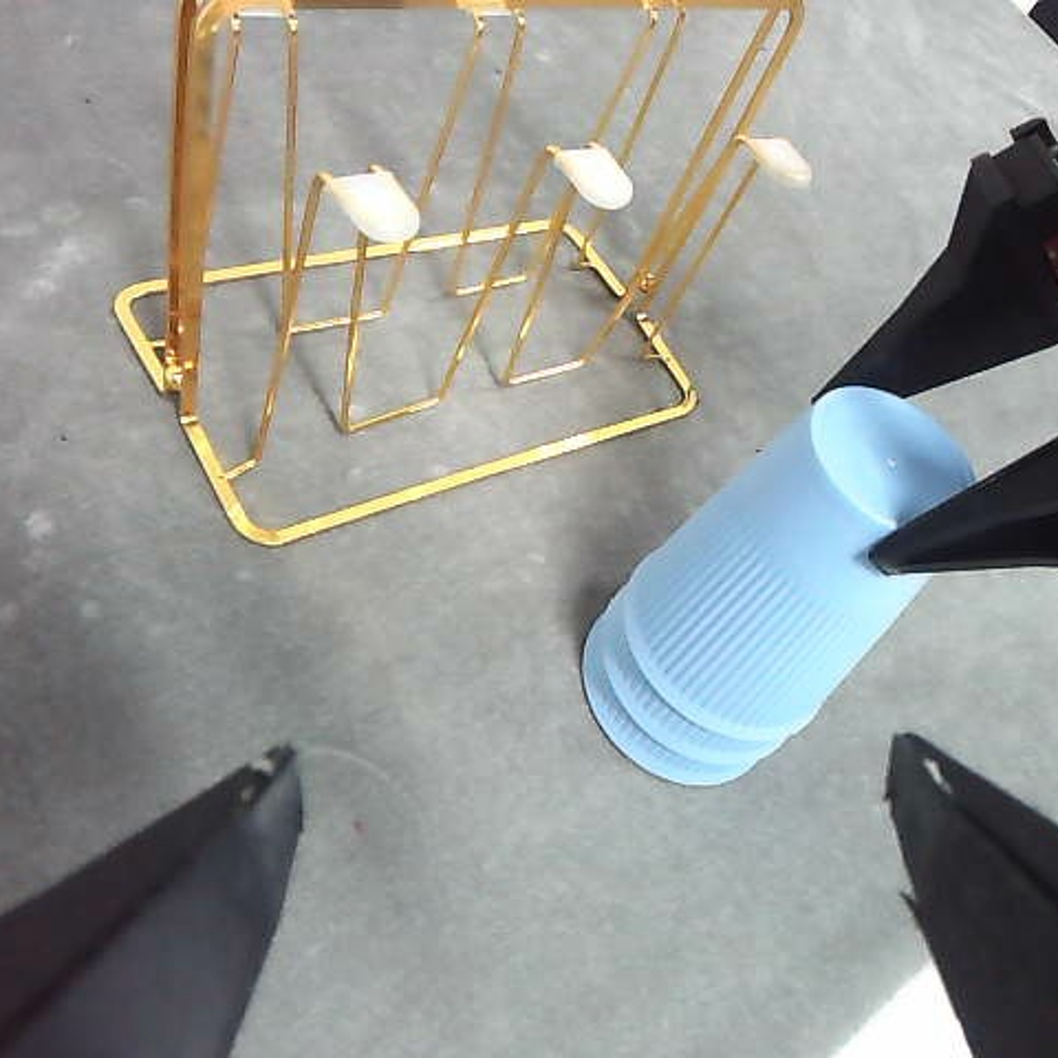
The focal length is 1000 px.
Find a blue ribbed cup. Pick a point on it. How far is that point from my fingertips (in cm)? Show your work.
Where the fingertips would meet: pixel (604, 770), depth ~ 12.3 cm
Blue ribbed cup: pixel (735, 629), depth ~ 30.8 cm
Forward = object depth - fingertip depth = 30.8 - 12.3 = 18.5 cm
Right of the fingertips ~ 4.2 cm
Down from the fingertips ~ 0.1 cm
Distance = sqrt(forward**2 + right**2 + down**2) = sqrt(18.5**2 + 4.2**2 + 0.1**2) = 19.0 cm
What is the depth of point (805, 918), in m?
0.37
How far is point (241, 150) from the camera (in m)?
0.47
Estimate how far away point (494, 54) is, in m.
0.59
